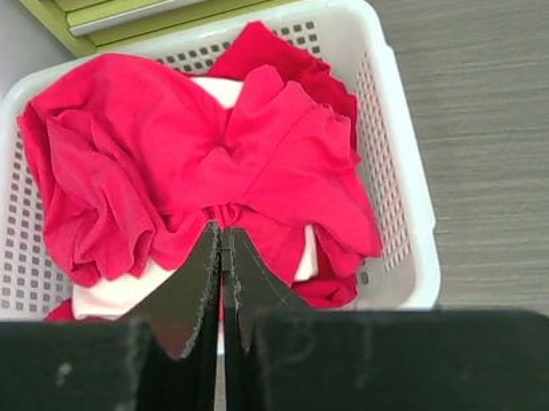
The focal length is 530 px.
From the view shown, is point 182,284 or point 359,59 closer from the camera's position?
point 182,284

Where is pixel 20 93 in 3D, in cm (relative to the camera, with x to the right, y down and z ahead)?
(-23.3, -10.3, 46.1)

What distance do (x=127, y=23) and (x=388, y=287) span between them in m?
0.364

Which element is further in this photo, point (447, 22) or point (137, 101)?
point (447, 22)

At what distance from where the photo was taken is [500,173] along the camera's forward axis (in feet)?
1.477

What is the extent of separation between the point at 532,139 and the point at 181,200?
0.297 meters

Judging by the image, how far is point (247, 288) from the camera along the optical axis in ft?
0.321

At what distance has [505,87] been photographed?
1.545 feet

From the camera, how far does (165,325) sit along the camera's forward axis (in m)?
0.080

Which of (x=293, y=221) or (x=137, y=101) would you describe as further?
(x=137, y=101)

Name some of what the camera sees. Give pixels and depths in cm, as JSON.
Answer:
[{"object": "white basket", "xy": [397, 143], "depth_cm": 36.5}]

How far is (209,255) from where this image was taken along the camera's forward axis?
11.8 centimetres

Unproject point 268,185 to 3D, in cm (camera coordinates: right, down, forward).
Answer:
(-0.5, -1.5, 38.5)

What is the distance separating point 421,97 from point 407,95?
12mm

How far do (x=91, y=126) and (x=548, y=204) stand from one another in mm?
378

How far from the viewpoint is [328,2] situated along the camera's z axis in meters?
0.416

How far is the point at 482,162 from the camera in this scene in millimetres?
456

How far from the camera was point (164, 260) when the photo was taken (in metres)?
0.399
